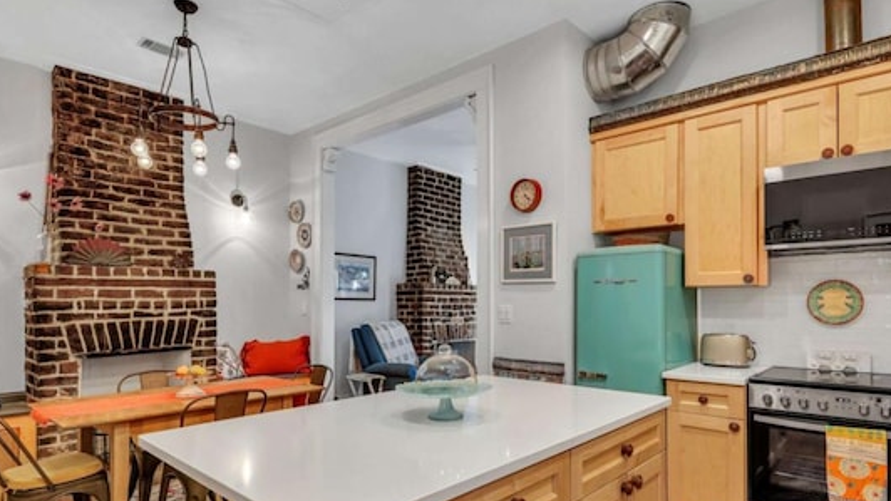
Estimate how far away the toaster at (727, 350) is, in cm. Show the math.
Edges: (699, 349), (756, 351)
True size ~ 32.2 cm
Size in the image = sqrt((756 - 699)**2 + (351 - 349)**2) = 57 px
Focal length ~ 520 px
Depth = focal length * true size / size in the image = 520 * 32.2 / 57 = 293.8 cm
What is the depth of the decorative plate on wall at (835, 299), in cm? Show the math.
Edges: (805, 302), (865, 302)
True size ~ 31.5 cm
Size in the image = 865 - 805 = 60 px
Depth = focal length * true size / size in the image = 520 * 31.5 / 60 = 273.0 cm
